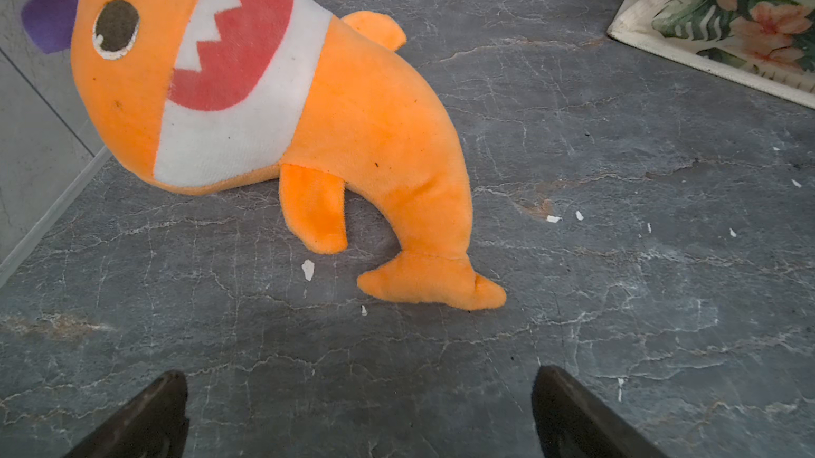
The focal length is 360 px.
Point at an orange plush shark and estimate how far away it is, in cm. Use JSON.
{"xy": [350, 113], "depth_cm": 15.3}
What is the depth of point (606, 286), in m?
0.163
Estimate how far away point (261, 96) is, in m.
0.146
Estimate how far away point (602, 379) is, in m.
0.142
